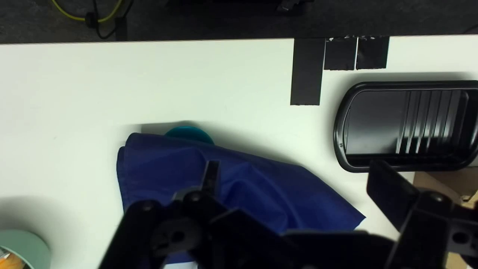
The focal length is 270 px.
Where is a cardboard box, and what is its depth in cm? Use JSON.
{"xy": [455, 183], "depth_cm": 45.4}
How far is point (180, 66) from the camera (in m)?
0.45
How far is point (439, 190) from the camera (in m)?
0.47
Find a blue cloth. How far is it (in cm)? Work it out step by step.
Position in the image: (271, 188)
Opposite edges: (117, 167), (351, 205)
Size in the image = sqrt((351 - 117)^2 + (205 - 167)^2) = 237 px
Actual size ≈ 41.4 cm
Distance from the camera = focal length * actual size / size in the image = 270 * 41.4 / 237 = 47.2 cm
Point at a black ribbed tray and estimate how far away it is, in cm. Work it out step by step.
Position in the image: (405, 121)
Opposite edges: (405, 81), (406, 170)
Size in the image = sqrt((406 - 405)^2 + (170 - 81)^2) = 89 px
Actual size ≈ 15.4 cm
Distance from the camera = focal length * actual size / size in the image = 270 * 15.4 / 89 = 46.7 cm
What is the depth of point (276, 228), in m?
0.46
